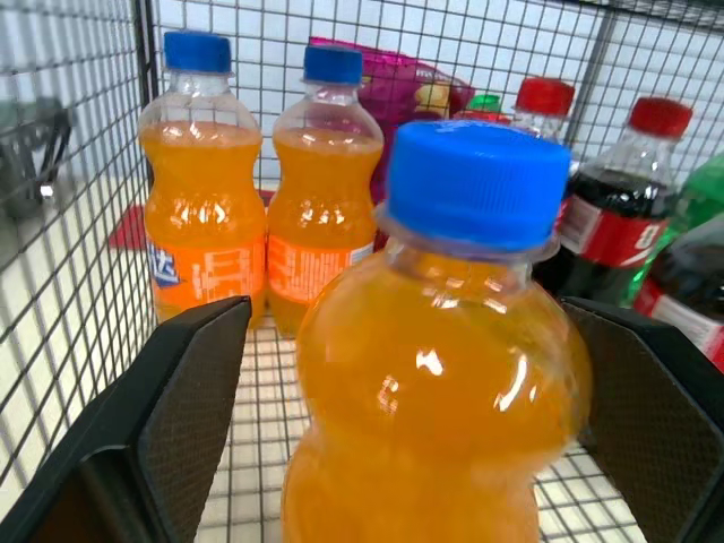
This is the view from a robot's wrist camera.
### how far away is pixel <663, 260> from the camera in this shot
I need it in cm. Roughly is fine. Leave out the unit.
19

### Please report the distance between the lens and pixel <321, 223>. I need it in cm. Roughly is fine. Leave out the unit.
25

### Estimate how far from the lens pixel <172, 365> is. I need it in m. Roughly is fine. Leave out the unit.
0.07

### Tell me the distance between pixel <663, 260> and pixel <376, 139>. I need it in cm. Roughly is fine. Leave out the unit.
15

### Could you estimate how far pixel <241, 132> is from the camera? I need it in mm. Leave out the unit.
233

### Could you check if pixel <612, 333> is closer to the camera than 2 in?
No

